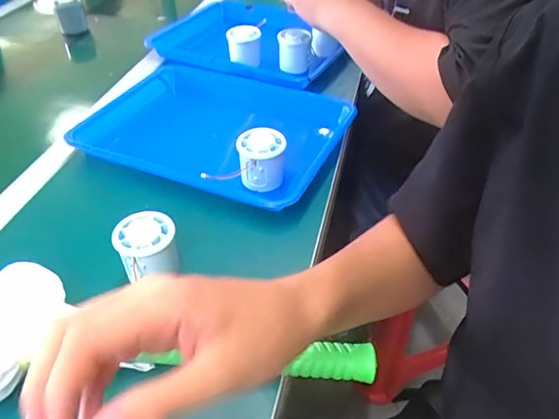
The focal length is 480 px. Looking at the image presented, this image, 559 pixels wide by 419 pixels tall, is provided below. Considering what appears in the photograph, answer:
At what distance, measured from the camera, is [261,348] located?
235mm

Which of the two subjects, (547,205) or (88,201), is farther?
(88,201)

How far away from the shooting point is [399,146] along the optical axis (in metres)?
0.754

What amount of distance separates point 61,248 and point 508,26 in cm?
49.7

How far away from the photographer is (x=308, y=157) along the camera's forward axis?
2.086 feet

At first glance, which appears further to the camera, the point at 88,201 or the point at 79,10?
the point at 79,10

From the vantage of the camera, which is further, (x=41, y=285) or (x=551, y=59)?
(x=41, y=285)

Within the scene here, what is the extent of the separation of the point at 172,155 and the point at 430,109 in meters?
0.416

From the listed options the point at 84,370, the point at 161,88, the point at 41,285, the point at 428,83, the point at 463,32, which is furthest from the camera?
the point at 161,88

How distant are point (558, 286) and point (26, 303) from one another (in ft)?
1.291

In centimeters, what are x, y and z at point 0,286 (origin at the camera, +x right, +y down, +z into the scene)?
(-23.7, 6.6, 40.2)

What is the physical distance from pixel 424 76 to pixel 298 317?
0.407m

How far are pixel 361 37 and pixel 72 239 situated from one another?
41.9cm

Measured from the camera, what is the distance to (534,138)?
0.264 metres

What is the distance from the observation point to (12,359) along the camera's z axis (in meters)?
0.376

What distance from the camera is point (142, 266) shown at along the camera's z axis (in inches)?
17.16

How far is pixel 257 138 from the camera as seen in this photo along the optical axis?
0.555 metres

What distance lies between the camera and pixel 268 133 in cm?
56.0

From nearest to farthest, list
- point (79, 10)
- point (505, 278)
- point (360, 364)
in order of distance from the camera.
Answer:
point (505, 278) < point (360, 364) < point (79, 10)

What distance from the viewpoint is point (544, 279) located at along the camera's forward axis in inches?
10.81

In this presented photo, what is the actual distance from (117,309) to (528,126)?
0.233m

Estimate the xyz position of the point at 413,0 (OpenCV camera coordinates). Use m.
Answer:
(0.177, -0.277, 0.636)

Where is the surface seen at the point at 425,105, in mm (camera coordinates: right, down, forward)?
(175, -124, 577)
